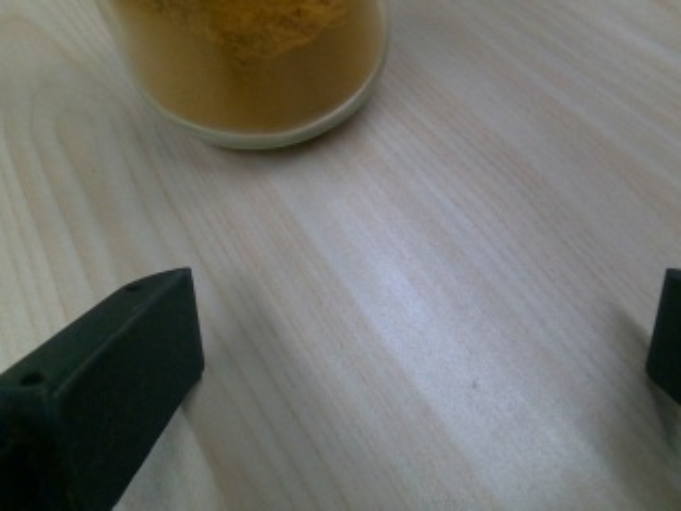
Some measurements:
how far away is the point at (145, 248) from the camera in this shot
Report lengths in cm. 15.2
Of the two, the point at (158, 58) and the point at (233, 182), which one is farther back? point at (233, 182)
Judge whether the point at (305, 301) lies more than 33 cm away from the camera. No
